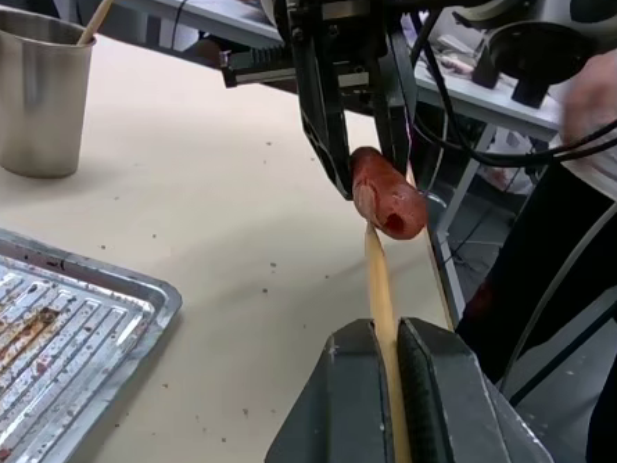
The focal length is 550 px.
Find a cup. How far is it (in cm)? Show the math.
Pixel: (35, 61)
Opposite edges: (16, 172), (36, 14)
Apparent size = sqrt((36 - 16)^2 + (172 - 14)^2) = 159 px
Real size: about 9.8 cm
Depth = focal length * real size / apparent size = 550 * 9.8 / 159 = 33.9 cm
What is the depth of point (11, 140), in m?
0.334
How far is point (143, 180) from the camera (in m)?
0.380
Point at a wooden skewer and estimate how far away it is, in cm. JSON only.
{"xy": [106, 3], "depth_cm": 33.9}
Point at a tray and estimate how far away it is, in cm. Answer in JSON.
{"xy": [25, 332], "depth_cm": 22.9}
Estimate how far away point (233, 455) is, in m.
0.209
